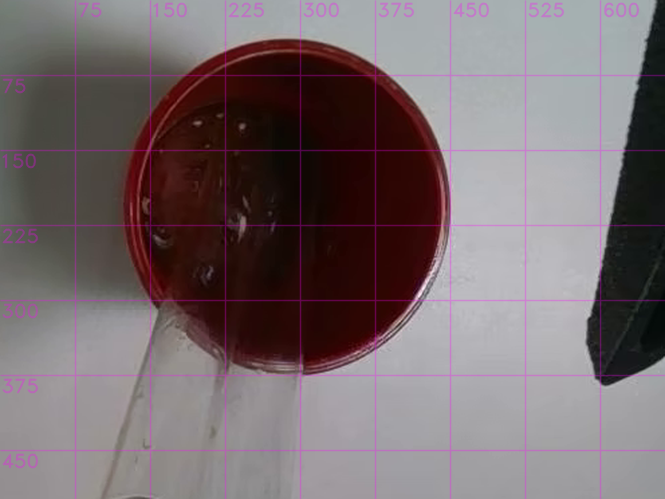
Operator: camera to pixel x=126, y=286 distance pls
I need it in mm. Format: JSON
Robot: {"value_mm": 298}
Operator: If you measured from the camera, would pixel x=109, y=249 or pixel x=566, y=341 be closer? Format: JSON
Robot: {"value": "pixel x=109, y=249"}
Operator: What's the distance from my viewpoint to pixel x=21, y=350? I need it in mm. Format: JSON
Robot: {"value_mm": 290}
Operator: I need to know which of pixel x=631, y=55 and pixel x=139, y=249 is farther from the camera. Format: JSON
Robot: {"value": "pixel x=631, y=55"}
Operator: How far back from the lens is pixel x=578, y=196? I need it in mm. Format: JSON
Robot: {"value_mm": 343}
